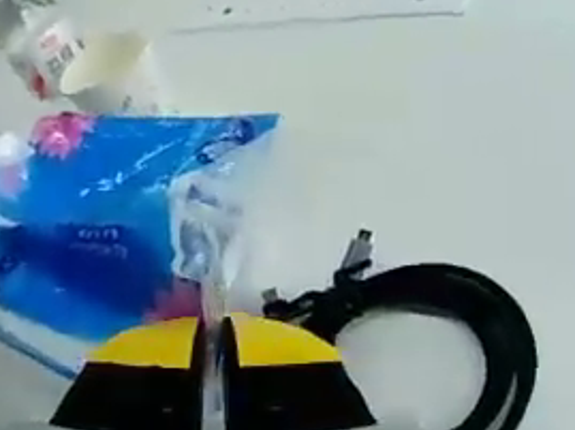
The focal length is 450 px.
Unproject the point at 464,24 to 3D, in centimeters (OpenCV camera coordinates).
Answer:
(13.9, -13.3, 29.9)

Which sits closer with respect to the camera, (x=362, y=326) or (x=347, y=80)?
(x=362, y=326)

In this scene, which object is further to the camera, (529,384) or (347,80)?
(347,80)

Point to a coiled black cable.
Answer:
(437, 354)

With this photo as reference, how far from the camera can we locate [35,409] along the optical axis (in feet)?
0.73

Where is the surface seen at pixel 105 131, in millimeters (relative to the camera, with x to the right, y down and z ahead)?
(-70, -31, 162)

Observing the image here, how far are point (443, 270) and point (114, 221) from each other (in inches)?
5.68

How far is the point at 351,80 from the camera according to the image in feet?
1.00

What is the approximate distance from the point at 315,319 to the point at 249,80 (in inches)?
8.36

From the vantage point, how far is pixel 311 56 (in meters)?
0.34

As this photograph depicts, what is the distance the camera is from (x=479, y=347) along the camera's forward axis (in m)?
0.18

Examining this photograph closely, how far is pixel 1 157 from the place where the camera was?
16.1cm

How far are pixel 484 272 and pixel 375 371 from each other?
0.07 metres

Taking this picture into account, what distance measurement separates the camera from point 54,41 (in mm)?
280

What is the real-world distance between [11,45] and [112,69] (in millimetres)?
86

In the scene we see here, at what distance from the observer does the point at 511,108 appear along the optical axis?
0.24 metres

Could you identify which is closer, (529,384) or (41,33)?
(529,384)

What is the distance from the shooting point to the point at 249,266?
24.6 cm
